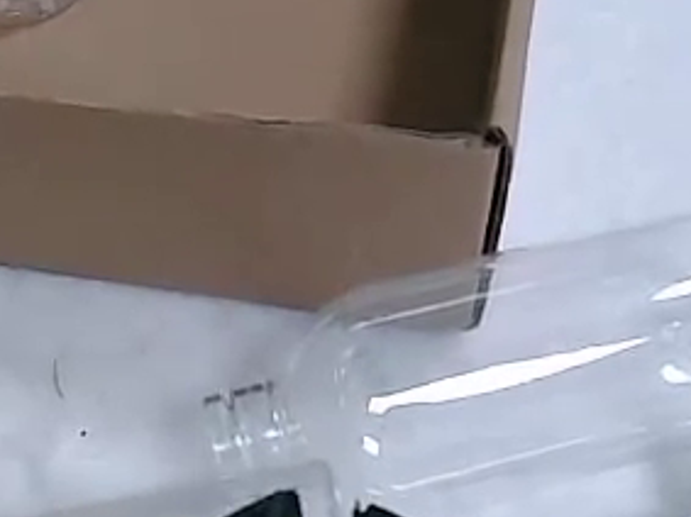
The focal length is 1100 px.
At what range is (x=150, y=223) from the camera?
20.3 cm

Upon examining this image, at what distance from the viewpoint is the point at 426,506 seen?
192mm

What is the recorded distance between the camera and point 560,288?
22.1 centimetres

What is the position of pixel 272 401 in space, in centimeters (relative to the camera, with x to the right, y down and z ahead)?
(-1.4, 2.6, 20.2)

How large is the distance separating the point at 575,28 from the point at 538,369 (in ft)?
0.34

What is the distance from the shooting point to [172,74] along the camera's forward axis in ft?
0.85

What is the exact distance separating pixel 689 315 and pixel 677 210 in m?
0.03

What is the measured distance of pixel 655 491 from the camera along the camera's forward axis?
194 millimetres

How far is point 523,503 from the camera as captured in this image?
19.3cm

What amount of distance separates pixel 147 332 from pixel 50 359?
19 millimetres

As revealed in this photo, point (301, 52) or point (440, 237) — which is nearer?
point (440, 237)

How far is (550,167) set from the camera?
0.25m

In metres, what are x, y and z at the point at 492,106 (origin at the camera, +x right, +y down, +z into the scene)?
(0.024, -0.024, 0.179)

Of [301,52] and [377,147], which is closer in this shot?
[377,147]

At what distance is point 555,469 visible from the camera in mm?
197

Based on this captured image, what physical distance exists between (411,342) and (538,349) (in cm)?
2.5

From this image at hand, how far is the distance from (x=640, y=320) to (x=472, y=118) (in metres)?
0.06

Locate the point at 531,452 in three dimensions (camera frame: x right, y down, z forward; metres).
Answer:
(0.034, 0.036, 0.199)

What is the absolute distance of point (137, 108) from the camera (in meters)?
0.18

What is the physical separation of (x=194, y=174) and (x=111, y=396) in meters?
0.05
